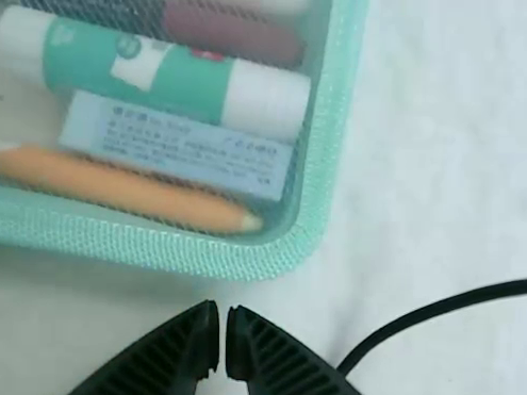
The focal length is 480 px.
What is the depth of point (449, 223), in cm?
19.7
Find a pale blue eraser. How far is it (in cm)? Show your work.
Location: (174, 144)
Endpoints: (67, 119), (285, 174)
Size in the image = √((285 - 67)² + (174 - 119)²) = 225 px
Physical size ≈ 7.5 cm
Distance = focal length × physical size / size in the image = 480 × 7.5 / 225 = 16.0 cm
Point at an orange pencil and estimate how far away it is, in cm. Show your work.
Location: (84, 186)
Endpoints: (74, 197), (84, 159)
Size in the image = √((84 - 74)² + (197 - 159)²) = 39 px
Physical size ≈ 1.3 cm
Distance = focal length × physical size / size in the image = 480 × 1.3 / 39 = 16.0 cm
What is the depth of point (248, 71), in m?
0.16
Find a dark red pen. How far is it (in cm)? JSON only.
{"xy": [234, 32], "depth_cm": 17.2}
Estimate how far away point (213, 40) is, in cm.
17.2
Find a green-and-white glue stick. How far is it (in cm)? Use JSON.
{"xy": [152, 72], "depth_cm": 15.6}
